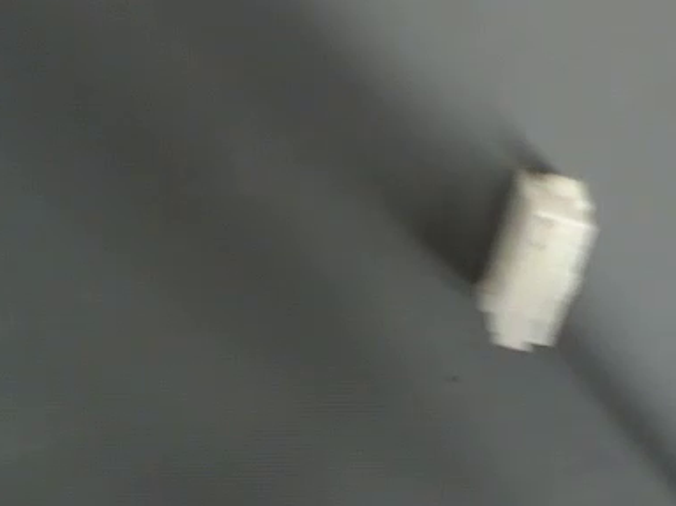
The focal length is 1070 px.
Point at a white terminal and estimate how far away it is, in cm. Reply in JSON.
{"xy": [544, 238], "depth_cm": 17.7}
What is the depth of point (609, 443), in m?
0.213
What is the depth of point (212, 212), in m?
0.196
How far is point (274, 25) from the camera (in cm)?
18.5
